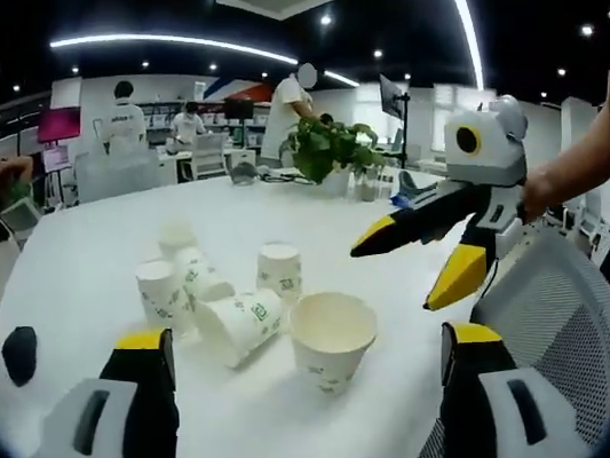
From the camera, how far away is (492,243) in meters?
0.122

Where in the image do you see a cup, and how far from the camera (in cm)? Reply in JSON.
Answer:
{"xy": [240, 326], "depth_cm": 21.0}

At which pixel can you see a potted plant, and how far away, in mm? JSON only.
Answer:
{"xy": [326, 147], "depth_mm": 769}

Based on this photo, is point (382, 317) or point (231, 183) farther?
point (231, 183)

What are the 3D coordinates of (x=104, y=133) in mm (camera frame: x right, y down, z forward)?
(-1894, -865, 1554)

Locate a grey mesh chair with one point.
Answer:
(561, 321)

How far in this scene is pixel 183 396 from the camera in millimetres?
174

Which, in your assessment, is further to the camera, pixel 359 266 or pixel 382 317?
pixel 359 266

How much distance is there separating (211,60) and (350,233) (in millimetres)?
5702

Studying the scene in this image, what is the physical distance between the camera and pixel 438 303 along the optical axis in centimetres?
12.0

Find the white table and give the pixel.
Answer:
(80,239)

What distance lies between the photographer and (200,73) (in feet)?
14.898

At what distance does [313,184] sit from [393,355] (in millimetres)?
901

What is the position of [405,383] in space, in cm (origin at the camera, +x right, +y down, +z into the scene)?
(10.6, 16.4, 20.2)

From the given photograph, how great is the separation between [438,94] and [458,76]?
719 millimetres

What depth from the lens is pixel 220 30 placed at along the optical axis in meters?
2.798

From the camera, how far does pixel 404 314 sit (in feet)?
1.011

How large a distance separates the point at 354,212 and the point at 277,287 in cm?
49.5

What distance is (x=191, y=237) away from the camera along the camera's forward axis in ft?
1.070

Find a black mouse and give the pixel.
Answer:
[20,354]

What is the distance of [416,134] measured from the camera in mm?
4983
